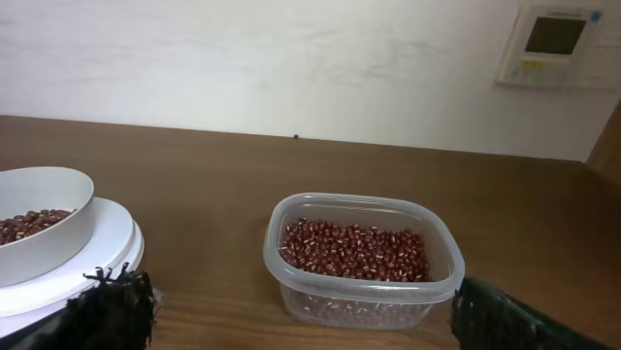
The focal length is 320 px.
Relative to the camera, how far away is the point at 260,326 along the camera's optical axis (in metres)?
0.27

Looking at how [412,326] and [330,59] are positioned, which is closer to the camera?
[412,326]

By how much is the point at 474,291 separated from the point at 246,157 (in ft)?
1.60

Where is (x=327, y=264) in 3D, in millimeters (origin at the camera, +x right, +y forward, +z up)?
(17, 272, -78)

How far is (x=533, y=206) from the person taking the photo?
476 millimetres

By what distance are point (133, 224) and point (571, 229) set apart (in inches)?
21.81

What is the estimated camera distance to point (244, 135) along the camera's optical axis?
62.3 centimetres

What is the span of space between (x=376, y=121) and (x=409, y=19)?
18.2 cm

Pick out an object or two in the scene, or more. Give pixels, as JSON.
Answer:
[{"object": "clear tub", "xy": [369, 306]}]

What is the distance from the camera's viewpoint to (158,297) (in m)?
0.29

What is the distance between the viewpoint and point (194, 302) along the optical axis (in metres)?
0.28

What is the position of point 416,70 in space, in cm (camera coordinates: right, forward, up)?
(19.7, 56.6, 18.7)

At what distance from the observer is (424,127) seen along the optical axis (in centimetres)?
61.7

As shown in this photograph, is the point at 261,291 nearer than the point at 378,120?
Yes

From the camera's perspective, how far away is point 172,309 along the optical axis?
27.7 centimetres

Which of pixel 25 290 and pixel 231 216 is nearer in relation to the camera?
pixel 25 290

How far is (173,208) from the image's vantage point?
402mm

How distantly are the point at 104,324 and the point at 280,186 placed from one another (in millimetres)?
399
